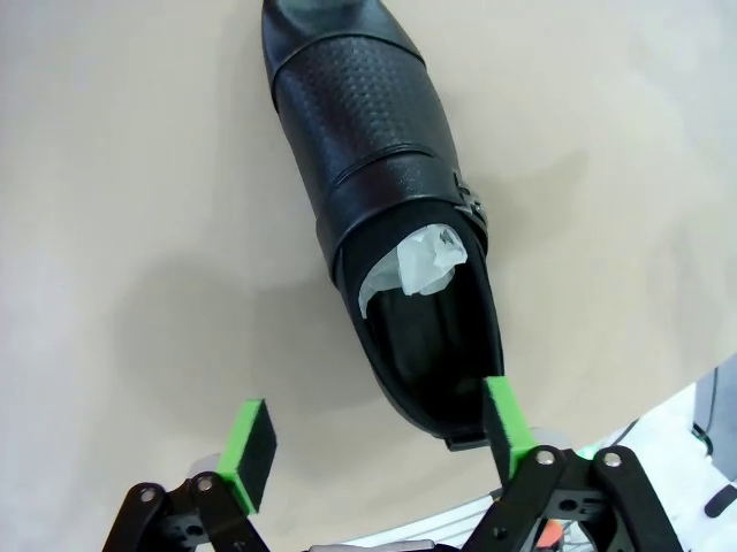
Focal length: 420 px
How big is the depth gap between the point at x=448, y=56 and the point at x=291, y=54 (m)? Digits only.
Answer: 0.042
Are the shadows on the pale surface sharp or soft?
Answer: The shadows on the pale surface are soft and blurry-edged.
So how far away from us is the point at x=93, y=437 in this picture (m)? Digits only.
Answer: 0.275
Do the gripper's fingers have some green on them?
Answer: Yes, they do.
how far behind the lone shoe at x=380, y=196, depth-wise, is the point at x=164, y=99 (m)? Digits only.
Answer: 0.060
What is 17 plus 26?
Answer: It's 43.
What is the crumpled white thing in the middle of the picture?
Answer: It looks like crumpled tissue or thin paper.
